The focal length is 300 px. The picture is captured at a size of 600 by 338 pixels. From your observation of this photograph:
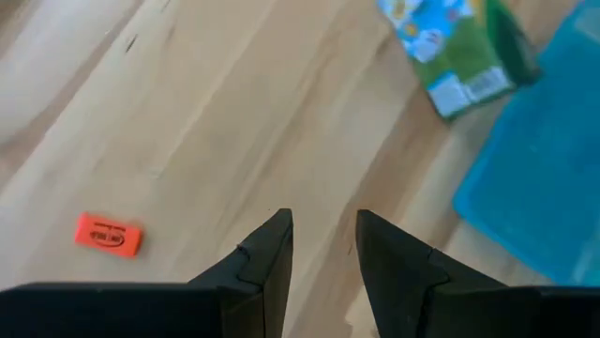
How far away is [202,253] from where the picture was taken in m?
0.233

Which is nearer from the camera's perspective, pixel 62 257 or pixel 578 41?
pixel 62 257

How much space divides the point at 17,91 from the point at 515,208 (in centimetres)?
41.0

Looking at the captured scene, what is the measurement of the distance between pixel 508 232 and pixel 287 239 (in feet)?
0.805

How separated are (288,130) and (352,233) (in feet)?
0.320

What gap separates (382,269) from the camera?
81 mm

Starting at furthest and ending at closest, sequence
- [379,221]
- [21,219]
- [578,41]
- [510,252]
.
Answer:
[578,41]
[510,252]
[21,219]
[379,221]

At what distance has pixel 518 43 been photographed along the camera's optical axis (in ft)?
0.617

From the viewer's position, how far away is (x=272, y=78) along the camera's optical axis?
249 millimetres

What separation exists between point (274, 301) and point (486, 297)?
0.140ft

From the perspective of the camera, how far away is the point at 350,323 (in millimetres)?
238

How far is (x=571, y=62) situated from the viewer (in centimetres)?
27.1

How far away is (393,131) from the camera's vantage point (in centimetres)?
25.4

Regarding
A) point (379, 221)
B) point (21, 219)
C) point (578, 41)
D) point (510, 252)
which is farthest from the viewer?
point (578, 41)

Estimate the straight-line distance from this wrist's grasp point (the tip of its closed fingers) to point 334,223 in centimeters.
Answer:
13.6

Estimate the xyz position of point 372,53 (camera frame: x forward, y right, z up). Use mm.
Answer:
(258, 60, 101)

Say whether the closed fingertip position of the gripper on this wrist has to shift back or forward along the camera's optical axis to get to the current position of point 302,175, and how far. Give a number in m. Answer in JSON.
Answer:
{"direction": "forward", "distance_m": 0.135}

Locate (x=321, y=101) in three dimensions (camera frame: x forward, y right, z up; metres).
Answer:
(0.251, 0.016, 0.058)

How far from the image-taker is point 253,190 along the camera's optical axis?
0.240 metres

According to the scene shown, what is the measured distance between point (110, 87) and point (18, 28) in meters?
0.083

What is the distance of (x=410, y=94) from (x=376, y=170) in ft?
0.237

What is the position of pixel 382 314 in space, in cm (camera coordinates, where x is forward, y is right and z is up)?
(8.2, 2.2, -3.9)

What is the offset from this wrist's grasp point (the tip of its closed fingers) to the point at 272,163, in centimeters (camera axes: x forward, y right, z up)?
(13.4, -3.4, 2.6)

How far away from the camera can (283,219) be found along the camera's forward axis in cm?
9.5

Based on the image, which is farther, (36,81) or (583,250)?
(583,250)

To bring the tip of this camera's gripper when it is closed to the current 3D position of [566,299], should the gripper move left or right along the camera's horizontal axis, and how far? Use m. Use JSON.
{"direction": "right", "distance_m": 0.021}

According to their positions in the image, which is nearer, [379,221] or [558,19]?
[379,221]
